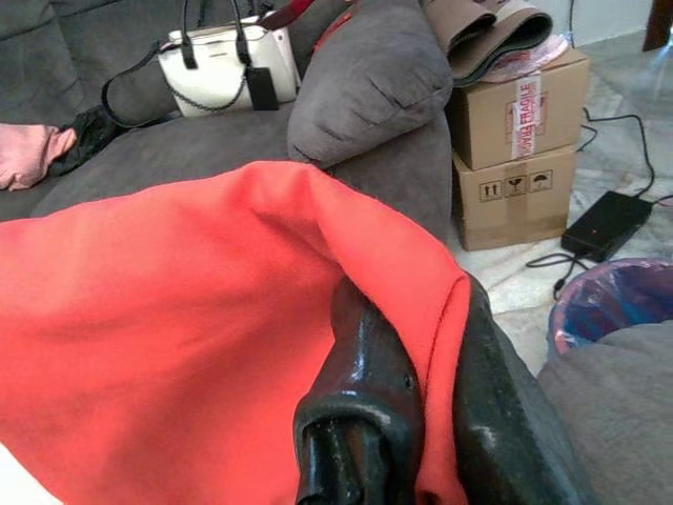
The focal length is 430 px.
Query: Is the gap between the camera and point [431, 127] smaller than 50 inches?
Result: Yes.
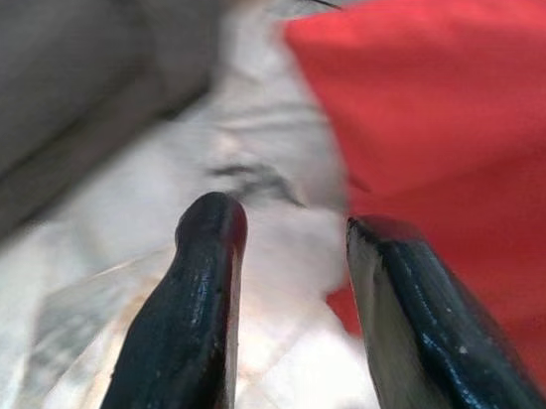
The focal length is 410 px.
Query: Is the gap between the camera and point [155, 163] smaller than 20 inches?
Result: No.
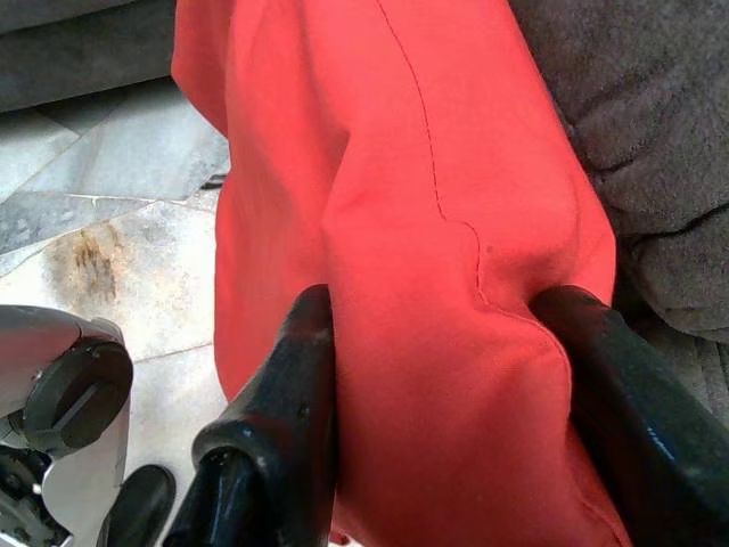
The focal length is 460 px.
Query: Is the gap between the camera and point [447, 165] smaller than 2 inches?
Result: No.
